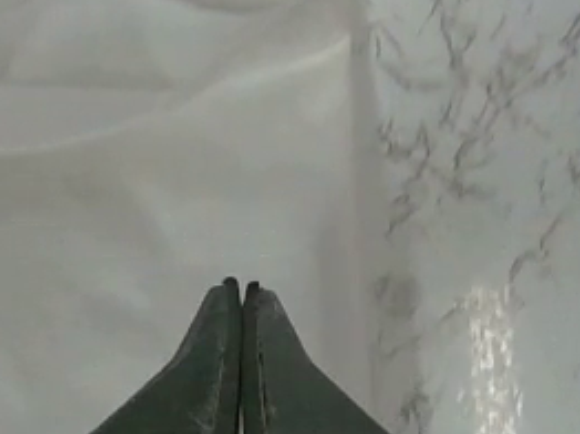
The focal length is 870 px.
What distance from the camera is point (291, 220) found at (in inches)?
9.22

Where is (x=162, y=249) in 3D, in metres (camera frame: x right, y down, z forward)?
(-0.034, 0.009, 0.233)

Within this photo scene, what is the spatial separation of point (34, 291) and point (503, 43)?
0.467 feet

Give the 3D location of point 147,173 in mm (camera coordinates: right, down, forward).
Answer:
(-39, -12, 232)

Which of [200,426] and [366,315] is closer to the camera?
[200,426]

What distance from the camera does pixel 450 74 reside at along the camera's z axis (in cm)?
23.4

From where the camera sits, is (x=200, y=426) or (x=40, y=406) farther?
(x=40, y=406)

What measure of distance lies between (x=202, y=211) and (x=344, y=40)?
60 mm

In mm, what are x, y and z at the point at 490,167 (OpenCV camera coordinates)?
(53, -13, 234)

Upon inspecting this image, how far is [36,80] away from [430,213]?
0.113 meters

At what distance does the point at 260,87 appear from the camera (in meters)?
0.231

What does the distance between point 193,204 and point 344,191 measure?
0.134 feet

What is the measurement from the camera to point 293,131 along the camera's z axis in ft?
0.766

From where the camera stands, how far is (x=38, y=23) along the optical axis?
0.234 meters

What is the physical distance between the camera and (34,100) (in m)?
0.229

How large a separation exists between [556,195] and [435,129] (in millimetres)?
37

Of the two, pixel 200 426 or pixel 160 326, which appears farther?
pixel 160 326

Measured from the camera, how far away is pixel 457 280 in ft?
0.772

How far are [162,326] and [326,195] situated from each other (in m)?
0.056

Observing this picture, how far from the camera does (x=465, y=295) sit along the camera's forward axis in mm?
235

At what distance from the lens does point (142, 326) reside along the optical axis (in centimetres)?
23.1
